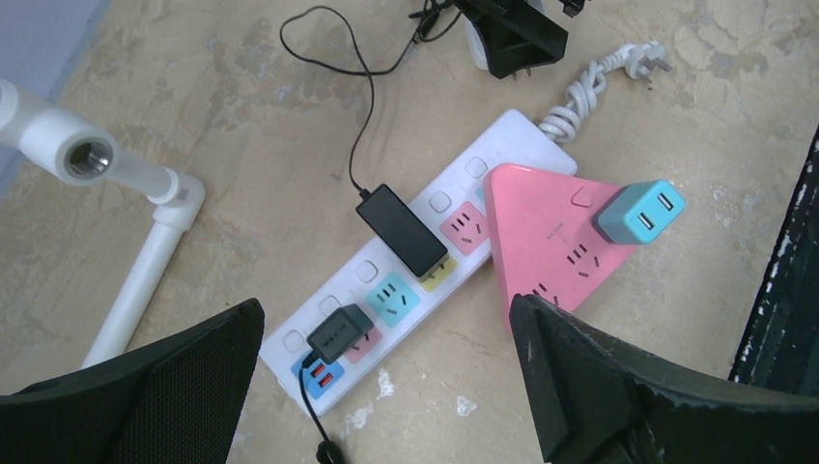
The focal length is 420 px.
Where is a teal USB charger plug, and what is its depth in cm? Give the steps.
Pixel: (646, 205)
Edge pixels: (611, 241), (669, 183)
Span in pixels = √((669 - 611)² + (241 - 183)²) = 82 px
Physical span ≈ 5.2 cm
Distance from the camera = focal length · physical span / span in pixels = 420 · 5.2 / 82 = 26.6 cm
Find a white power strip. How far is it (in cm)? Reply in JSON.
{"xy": [374, 282], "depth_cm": 34.3}
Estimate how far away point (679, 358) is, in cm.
33.3
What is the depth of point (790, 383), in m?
0.318
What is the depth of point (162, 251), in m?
0.383
